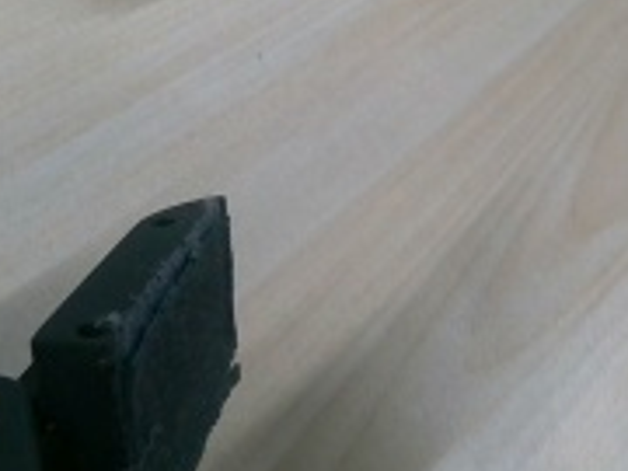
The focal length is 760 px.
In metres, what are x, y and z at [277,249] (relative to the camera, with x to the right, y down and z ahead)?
(-0.006, 0.002, 0.139)

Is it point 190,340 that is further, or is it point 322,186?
point 322,186

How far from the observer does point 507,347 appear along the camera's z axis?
14.2cm

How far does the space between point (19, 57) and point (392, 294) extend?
0.080m

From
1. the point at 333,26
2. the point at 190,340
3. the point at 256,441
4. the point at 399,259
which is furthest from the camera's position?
the point at 333,26

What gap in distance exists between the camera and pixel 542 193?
6.29 inches

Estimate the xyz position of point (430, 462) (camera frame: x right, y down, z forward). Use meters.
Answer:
(0.020, 0.039, 0.129)

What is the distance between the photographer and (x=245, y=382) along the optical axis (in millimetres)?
127

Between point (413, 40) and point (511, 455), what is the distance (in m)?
0.092

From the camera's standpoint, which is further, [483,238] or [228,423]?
[483,238]

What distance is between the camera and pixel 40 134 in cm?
13.7

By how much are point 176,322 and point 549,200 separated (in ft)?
0.343

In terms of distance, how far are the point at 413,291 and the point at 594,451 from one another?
4.5 centimetres

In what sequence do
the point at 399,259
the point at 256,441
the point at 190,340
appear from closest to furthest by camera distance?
the point at 190,340 < the point at 256,441 < the point at 399,259

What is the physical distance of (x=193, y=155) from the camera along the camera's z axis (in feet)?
0.469

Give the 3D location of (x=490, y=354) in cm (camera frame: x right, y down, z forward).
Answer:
(3.3, 2.2, 14.0)

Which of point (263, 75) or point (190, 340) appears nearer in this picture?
point (190, 340)

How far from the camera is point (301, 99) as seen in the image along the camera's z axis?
15.4 cm

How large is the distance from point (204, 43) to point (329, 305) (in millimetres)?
59

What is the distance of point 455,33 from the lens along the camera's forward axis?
173 millimetres

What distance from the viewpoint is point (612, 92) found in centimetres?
18.0

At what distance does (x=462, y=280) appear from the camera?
146 millimetres

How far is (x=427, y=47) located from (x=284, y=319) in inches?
2.92
